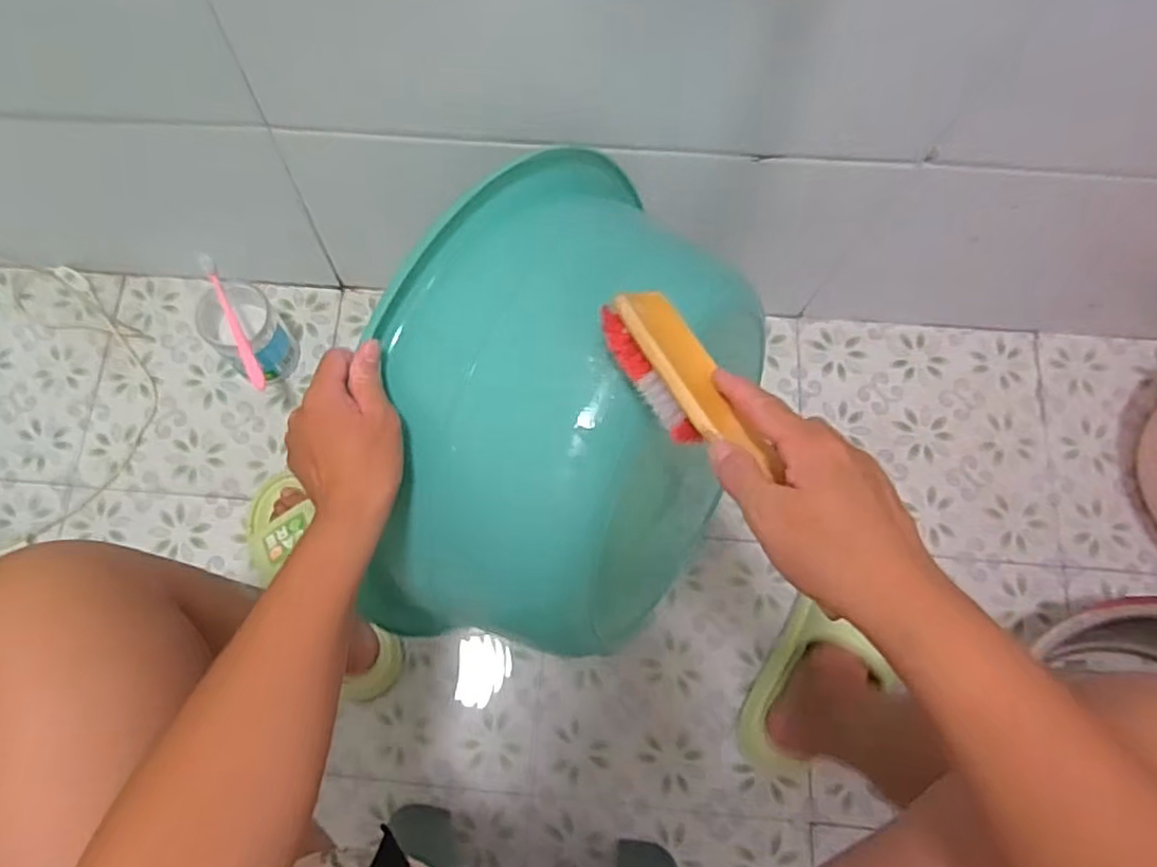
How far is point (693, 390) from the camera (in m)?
0.380
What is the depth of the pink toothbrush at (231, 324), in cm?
80.0
